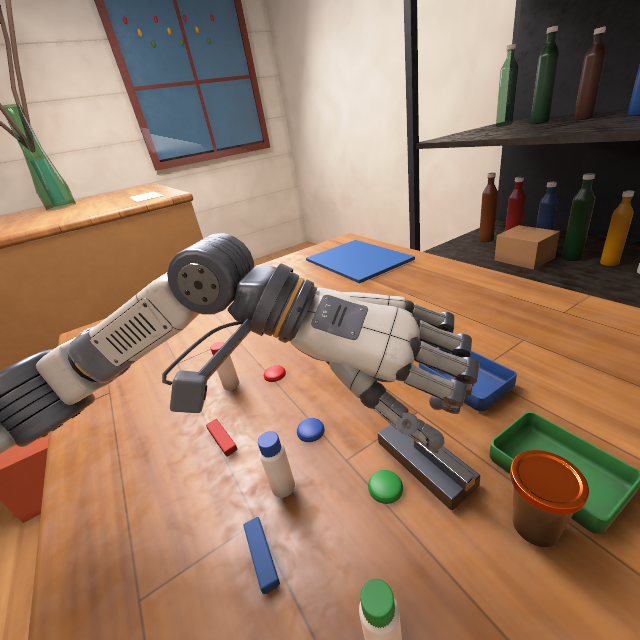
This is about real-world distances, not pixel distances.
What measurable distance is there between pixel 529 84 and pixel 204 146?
278.1 centimetres

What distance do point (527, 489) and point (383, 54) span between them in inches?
114.10

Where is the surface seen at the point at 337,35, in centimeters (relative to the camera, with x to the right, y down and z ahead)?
(13.5, -219.8, 270.2)

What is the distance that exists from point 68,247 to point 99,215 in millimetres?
226

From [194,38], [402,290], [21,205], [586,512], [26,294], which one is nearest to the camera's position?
[586,512]

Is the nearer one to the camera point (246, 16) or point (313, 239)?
point (246, 16)

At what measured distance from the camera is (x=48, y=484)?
537 millimetres

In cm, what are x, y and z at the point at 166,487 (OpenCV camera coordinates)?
(-21.9, 23.9, 49.9)

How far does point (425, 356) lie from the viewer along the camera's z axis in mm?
275

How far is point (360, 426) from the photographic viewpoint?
54.2 cm

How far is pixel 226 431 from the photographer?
576 mm

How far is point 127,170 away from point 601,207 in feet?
11.538

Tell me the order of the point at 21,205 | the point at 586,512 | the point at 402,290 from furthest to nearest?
1. the point at 21,205
2. the point at 402,290
3. the point at 586,512

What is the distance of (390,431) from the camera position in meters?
0.497

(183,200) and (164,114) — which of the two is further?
(164,114)

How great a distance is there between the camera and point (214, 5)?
9.996 feet

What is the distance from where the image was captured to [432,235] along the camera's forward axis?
267.3 centimetres

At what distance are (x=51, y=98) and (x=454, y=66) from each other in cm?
298.4

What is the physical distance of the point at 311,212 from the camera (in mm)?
4070

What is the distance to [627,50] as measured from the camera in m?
1.360

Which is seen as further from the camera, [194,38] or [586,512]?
[194,38]

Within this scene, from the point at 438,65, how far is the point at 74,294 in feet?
8.167

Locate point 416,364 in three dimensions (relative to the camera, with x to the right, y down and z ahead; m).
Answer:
(0.179, 0.083, 0.649)
